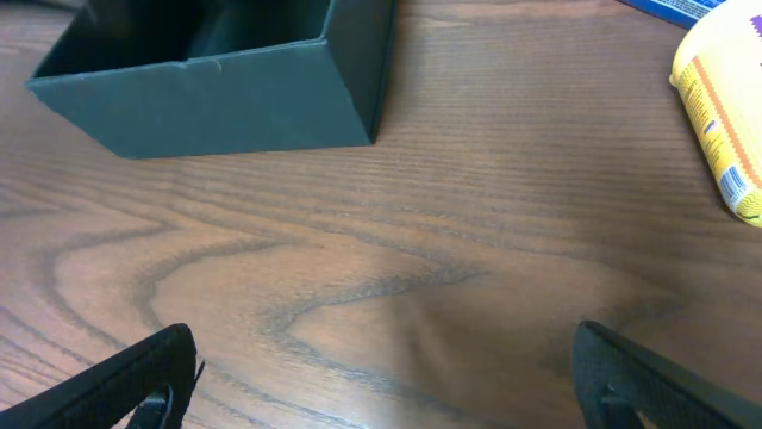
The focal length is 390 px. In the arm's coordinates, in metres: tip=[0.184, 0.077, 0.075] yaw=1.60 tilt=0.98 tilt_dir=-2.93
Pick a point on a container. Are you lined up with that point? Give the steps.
Container: pixel (716, 78)
Going straight down, the gripper lands at: (429, 390)
Offset right in the image ≈ 0.134 m
Offset up in the image ≈ 0.114 m
Image right, in the arm's axes = (cos(yaw), sin(yaw)) = (cos(1.60), sin(1.60)) = (-0.029, 1.000)
Image up, in the arm's axes = (-sin(yaw), cos(yaw)) = (-1.000, -0.029)
Move = offset right × image right + offset up × image up = 0.134 × (-0.029, 1.000) + 0.114 × (-1.000, -0.029) = (-0.118, 0.131) m
Target = tip + move = (0.184, 0.077) + (-0.118, 0.131) = (0.066, 0.208) m
Distance to move = √((-0.118)² + 0.131²) = 0.176 m
Lined up (within 0.02 m)? 0.176 ≥ 0.02, so no
